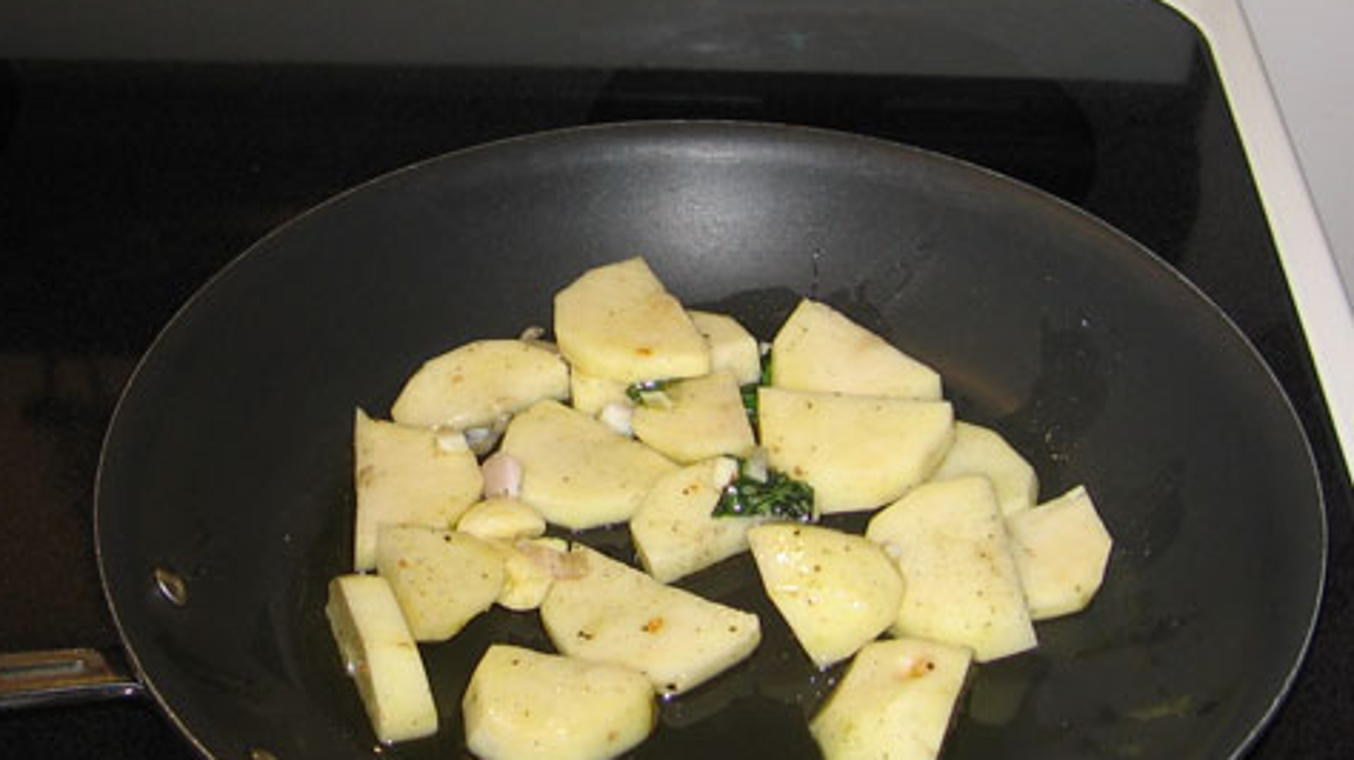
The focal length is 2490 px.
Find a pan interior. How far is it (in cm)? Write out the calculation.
Position in the image: (732, 741)
Edges: (98, 510), (1315, 561)
Apparent size = √((1315 - 98)² + (561 - 510)²) = 1218 px
Real size ≈ 29.9 cm
Depth = focal length × real size / apparent size = 2490 × 29.9 / 1218 = 61.1 cm
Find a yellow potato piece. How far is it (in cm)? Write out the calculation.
Position in the image: (552, 715)
Edges: (464, 715), (655, 712)
Apparent size = √((655 - 464)² + (715 - 712)²) = 191 px
Real size ≈ 4.5 cm
Depth = focal length × real size / apparent size = 2490 × 4.5 / 191 = 58.7 cm
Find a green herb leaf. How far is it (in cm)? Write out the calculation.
Position in the image: (766, 498)
Edges: (718, 498), (812, 495)
Apparent size = √((812 - 718)² + (498 - 495)²) = 94 px
Real size ≈ 2.4 cm
Depth = focal length × real size / apparent size = 2490 × 2.4 / 94 = 63.6 cm
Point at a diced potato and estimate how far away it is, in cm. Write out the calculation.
Position in the image: (644, 624)
Edges: (547, 598), (749, 652)
Apparent size = √((749 - 547)² + (652 - 598)²) = 209 px
Real size ≈ 5.1 cm
Depth = focal length × real size / apparent size = 2490 × 5.1 / 209 = 60.8 cm
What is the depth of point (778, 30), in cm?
76.8
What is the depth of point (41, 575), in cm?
62.4
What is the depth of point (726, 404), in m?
0.651
